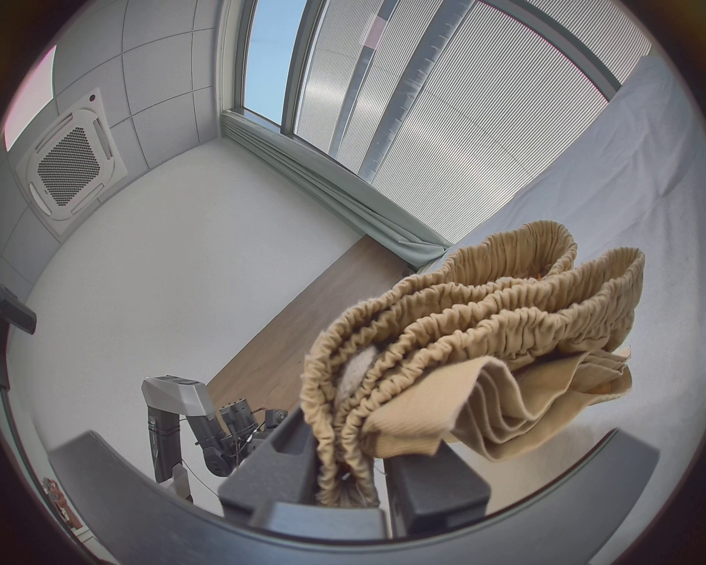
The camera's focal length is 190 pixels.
[request] What distance is the point at (221, 203) from the camera at (feet)? Format: JSON
[reply] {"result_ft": 4}
[request] depth from camera for the point at (325, 244)
I need it in feet. Format: JSON
[reply] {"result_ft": 4}
[request] Need the camera-distance difference: the point at (212, 210) minus the point at (237, 417). I need it in feet. Format: JSON
[reply] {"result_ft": 3}
[request] If I'm looking through this camera, how far away is the point at (270, 285) (feet)? Format: JSON
[reply] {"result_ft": 4}
[request] What distance is the point at (340, 188) from the camera at (feet)? Format: JSON
[reply] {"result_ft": 4}
[request] What's the depth to the point at (398, 245) (feet)? Format: JSON
[reply] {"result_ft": 4}
